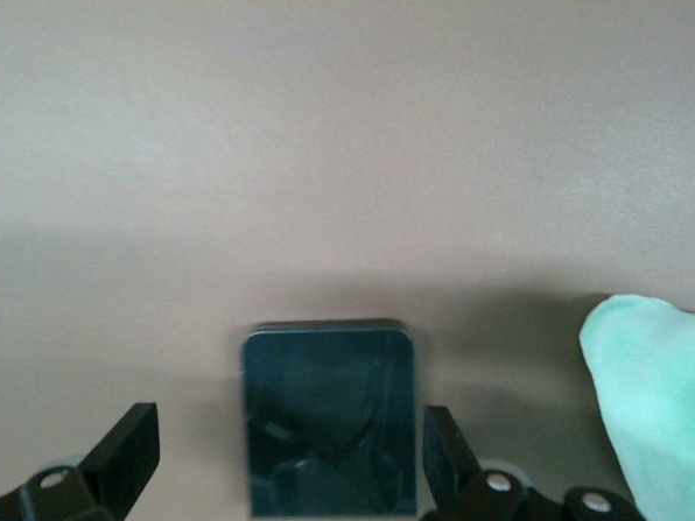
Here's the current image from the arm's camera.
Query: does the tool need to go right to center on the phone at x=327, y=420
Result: yes
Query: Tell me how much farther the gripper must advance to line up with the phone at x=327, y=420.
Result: 1.0 in
